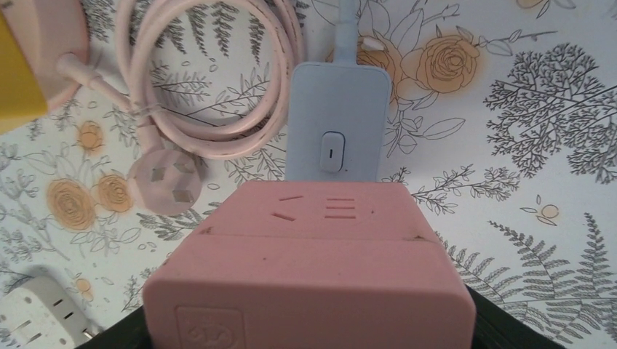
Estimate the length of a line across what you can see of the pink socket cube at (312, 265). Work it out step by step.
Actual size ≈ 5.5 cm
Endpoints: (163, 265), (452, 265)
Size in pixels = 452 − 163 = 289 px
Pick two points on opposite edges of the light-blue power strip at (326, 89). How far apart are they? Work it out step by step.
Actual size ≈ 4.3 cm
Endpoints: (291, 87), (390, 95)
Size in pixels = √((390 − 291)² + (95 − 87)²) = 99 px
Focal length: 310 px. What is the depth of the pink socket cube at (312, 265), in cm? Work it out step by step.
Distance = focal length × actual size ÷ size in pixels = 310 × 5.5 ÷ 289 = 5.9 cm
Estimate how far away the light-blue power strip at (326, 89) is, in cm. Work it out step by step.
Distance = focal length × actual size ÷ size in pixels = 310 × 4.3 ÷ 99 = 13.5 cm
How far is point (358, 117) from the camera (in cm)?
13.6
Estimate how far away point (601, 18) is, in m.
0.131
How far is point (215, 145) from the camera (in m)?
0.166
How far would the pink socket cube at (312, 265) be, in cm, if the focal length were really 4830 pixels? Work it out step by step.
Distance = focal length × actual size ÷ size in pixels = 4830 × 5.5 ÷ 289 = 91.9 cm
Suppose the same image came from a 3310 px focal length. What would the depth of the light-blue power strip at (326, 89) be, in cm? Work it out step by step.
Distance = focal length × actual size ÷ size in pixels = 3310 × 4.3 ÷ 99 = 143.8 cm
